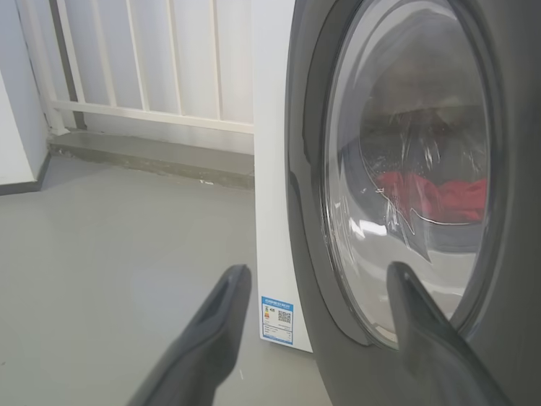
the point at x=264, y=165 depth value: 539 millimetres
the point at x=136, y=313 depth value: 723 millimetres
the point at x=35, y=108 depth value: 1404 millimetres
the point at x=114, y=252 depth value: 910 millimetres
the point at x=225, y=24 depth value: 1220 millimetres
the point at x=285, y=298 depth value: 614 millimetres
